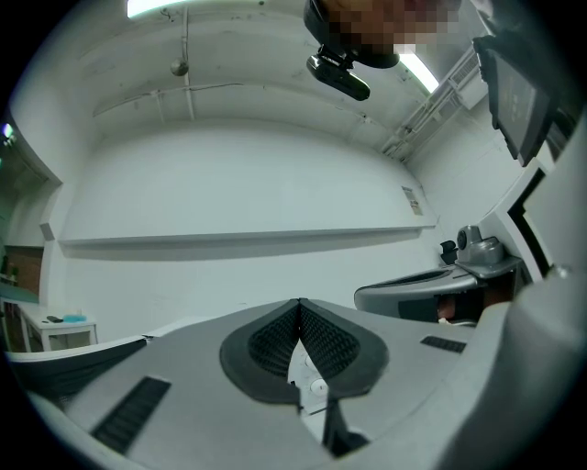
- the depth at pixel (x=231, y=235)? No need to be exact.
- 97 centimetres
- At what distance from the camera does pixel (x=359, y=201) appear? No need to be exact.
- 142 centimetres
- Out of pixel (x=222, y=179) and pixel (x=280, y=118), which is closer in?
- Pixel (x=222, y=179)
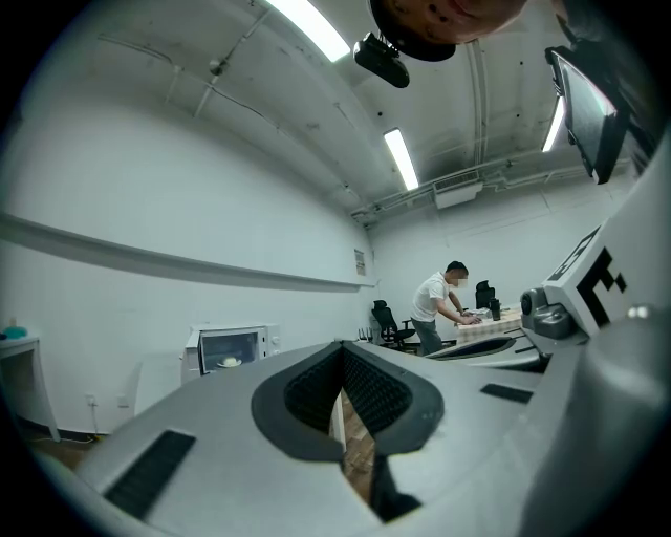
- the depth at pixel (x=455, y=267)? No need to be exact.
- 150 centimetres
- At what distance from the camera does pixel (x=454, y=281) appear? No need to be exact.
- 151 centimetres
- Out of pixel (x=237, y=257) and pixel (x=274, y=140), which is closer in?
- Pixel (x=237, y=257)
